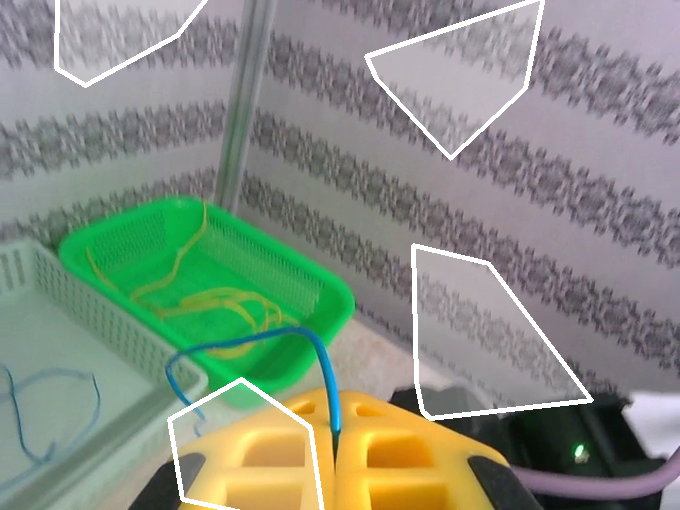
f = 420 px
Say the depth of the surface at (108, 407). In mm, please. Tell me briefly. Roughly 487 millimeters.
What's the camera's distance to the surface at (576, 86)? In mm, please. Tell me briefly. Depth: 521 millimeters.
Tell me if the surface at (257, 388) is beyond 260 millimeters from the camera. yes
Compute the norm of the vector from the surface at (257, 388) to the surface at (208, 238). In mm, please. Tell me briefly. Estimated: 352 millimeters.
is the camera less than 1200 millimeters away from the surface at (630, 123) yes
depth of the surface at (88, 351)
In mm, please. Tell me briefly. I'd estimate 538 millimeters.
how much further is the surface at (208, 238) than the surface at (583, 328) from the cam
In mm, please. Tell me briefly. 104 millimeters more distance.
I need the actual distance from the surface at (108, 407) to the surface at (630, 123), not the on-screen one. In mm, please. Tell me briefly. Looks like 716 millimeters.
